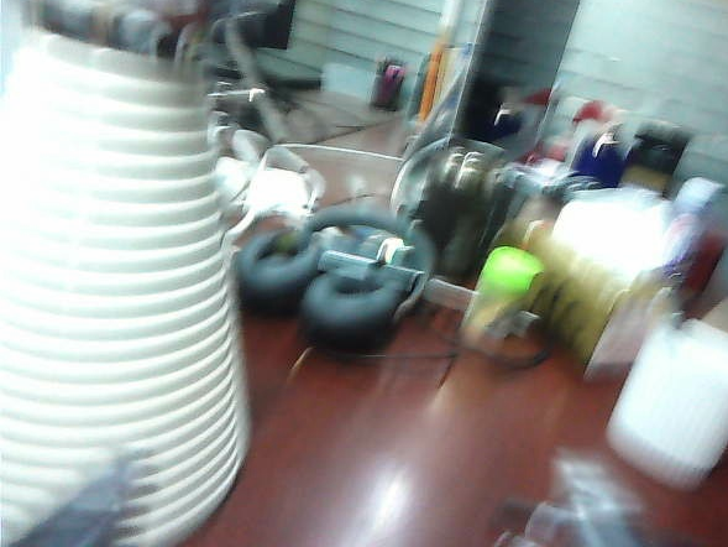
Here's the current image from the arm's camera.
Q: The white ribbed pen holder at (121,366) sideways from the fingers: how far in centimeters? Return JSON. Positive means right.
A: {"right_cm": -12.1}
